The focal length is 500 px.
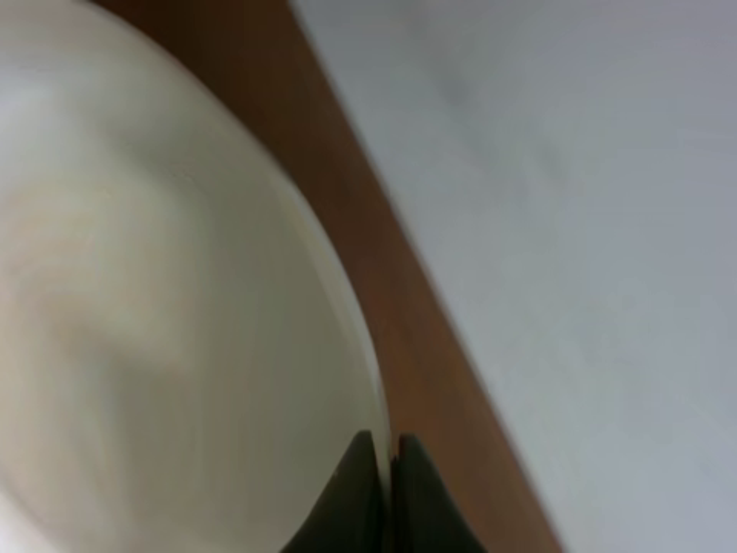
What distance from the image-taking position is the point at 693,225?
1.198ft

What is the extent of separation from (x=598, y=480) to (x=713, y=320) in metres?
0.179

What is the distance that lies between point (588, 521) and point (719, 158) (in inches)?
13.22

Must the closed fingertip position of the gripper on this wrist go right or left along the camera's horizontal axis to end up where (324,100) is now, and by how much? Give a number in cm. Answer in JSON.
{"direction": "left", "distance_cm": 5.5}

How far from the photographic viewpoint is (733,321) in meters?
0.357

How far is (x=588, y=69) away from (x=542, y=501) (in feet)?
1.318

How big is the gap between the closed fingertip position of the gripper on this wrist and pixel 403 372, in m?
0.373

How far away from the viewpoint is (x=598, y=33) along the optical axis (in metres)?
0.388

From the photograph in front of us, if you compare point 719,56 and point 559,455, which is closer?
point 719,56

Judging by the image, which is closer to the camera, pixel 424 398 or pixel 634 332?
pixel 634 332

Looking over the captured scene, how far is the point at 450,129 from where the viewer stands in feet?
1.625

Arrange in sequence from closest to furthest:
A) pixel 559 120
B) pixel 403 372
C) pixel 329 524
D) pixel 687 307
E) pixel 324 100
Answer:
pixel 329 524 < pixel 687 307 < pixel 559 120 < pixel 403 372 < pixel 324 100

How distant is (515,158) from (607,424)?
252 mm

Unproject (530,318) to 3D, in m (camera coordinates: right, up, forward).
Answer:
(0.154, -0.040, 0.467)

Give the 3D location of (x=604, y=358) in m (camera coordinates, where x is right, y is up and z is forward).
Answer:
(0.205, -0.071, 0.425)

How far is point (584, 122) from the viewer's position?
407mm

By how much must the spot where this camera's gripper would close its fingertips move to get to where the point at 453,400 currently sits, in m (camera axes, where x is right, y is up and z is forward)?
(0.081, -0.086, 0.391)

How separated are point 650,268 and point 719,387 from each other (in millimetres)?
103

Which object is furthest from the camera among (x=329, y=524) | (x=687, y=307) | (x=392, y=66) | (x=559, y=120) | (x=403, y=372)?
(x=392, y=66)

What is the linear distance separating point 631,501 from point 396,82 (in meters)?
0.464

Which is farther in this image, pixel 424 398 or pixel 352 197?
pixel 352 197

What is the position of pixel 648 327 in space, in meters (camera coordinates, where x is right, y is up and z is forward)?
(0.229, -0.042, 0.397)

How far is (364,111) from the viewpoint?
569mm

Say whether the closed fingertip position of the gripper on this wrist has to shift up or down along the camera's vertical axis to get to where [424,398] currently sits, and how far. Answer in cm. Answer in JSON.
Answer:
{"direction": "down", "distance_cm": 7.9}

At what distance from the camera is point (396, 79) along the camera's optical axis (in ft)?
1.742

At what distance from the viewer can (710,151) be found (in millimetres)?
351

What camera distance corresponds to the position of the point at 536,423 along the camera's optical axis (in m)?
0.478
